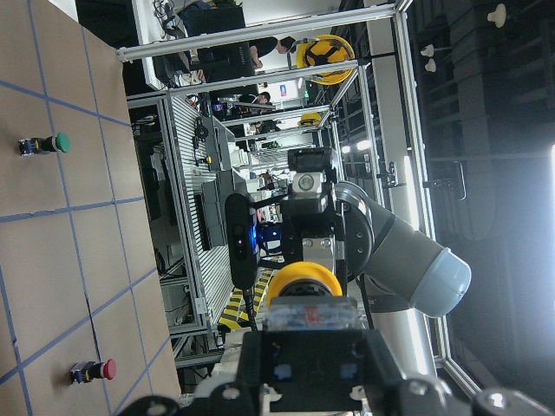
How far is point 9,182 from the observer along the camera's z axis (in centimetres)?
69.3

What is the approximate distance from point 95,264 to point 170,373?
1.909 ft

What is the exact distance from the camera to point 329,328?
14.2 cm

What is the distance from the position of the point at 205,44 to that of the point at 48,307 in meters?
0.891

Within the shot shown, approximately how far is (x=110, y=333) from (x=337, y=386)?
38.34 inches

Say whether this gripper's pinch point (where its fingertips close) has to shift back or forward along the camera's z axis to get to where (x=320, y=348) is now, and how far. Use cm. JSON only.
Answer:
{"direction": "back", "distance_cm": 2.3}

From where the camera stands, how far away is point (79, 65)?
1.009 meters

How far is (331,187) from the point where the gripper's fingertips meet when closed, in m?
0.117

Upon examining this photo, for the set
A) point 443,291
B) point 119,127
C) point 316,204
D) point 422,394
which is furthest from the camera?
point 119,127

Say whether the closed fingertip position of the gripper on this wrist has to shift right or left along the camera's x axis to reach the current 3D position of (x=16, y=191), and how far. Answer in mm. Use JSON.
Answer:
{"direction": "left", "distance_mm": 480}

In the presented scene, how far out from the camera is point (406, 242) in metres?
0.424

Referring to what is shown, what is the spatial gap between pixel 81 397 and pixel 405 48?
1325mm

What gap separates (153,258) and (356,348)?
1.291 m

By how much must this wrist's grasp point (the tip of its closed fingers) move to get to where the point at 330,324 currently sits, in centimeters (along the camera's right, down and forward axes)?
(0.6, -1.7, -1.8)

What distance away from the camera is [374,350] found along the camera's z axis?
5.43 inches

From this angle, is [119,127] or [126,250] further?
[119,127]

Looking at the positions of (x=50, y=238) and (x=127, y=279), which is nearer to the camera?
(x=50, y=238)

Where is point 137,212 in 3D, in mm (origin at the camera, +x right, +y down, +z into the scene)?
(-454, 17, 1265)

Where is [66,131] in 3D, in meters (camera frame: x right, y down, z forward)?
(-0.486, -0.172, 0.905)

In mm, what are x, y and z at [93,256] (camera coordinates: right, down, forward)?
(-444, 117, 946)

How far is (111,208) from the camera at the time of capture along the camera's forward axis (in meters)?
1.081

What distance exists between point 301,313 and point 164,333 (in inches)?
51.99

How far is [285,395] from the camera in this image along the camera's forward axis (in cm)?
13.8

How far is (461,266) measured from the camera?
0.435 m

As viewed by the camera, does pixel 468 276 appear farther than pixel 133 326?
No

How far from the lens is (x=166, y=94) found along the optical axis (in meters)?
1.664

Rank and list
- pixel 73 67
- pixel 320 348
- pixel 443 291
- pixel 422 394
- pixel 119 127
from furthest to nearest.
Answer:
pixel 119 127
pixel 73 67
pixel 443 291
pixel 320 348
pixel 422 394
